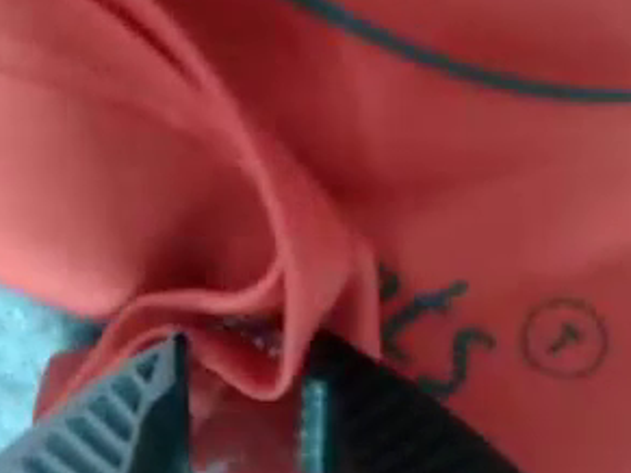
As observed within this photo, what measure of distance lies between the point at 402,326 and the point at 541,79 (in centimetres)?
4.5

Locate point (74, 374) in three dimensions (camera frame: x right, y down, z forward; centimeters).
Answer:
(-3.6, 2.0, 14.5)

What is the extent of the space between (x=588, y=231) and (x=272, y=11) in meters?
0.056

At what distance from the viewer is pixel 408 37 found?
0.113 metres

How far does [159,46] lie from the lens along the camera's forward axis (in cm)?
10.8

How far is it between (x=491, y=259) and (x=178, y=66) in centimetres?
5.5

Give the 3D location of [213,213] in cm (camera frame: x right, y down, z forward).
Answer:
(-1.3, -0.3, 12.8)

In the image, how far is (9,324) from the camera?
14.4cm

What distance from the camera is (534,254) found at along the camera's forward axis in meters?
0.140

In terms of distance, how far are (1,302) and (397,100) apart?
0.213ft

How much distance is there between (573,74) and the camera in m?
0.118

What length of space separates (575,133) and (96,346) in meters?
0.071

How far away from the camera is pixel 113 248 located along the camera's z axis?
12.8 cm

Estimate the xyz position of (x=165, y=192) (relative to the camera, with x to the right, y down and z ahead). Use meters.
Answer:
(-0.019, -0.006, 0.125)

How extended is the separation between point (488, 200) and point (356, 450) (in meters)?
0.042

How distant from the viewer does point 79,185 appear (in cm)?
12.2

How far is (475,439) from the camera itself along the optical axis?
0.108 meters

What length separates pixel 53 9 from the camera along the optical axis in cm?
10.5
